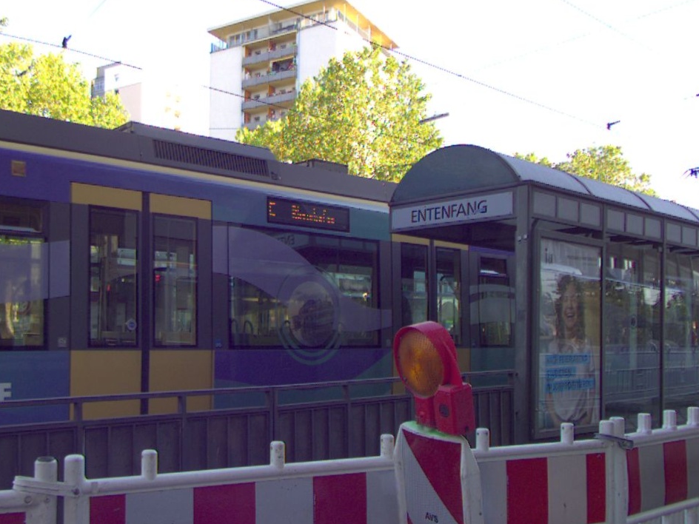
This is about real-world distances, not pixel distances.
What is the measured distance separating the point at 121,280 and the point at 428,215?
320cm

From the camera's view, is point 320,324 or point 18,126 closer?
point 18,126

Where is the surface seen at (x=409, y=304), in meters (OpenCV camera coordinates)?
(0.72, 0.52, 9.37)

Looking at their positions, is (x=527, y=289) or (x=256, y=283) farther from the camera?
(x=256, y=283)

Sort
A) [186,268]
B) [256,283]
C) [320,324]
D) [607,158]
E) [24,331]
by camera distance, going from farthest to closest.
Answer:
[607,158]
[320,324]
[256,283]
[186,268]
[24,331]

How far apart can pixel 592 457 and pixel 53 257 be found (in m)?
5.67

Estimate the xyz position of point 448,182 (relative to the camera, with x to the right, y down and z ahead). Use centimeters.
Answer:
(95, -76, 768)

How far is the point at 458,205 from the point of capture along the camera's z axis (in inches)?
296

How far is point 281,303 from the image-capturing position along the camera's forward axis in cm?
788

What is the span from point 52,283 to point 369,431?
2.96m

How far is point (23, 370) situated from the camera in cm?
576

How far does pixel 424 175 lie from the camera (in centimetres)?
789

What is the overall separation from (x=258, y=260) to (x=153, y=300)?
118cm

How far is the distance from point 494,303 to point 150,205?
18.4 ft

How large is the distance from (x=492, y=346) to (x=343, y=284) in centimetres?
300

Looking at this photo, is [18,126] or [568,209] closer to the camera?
[18,126]

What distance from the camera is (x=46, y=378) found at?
589 centimetres

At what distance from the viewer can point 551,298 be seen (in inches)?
294

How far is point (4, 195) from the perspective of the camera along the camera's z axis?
5.79 meters

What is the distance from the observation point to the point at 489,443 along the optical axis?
265 inches

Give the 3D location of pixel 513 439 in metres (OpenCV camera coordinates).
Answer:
(1.47, 1.57, 6.96)

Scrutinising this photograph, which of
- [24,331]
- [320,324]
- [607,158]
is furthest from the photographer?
[607,158]

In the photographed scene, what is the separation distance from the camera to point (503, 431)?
6810mm
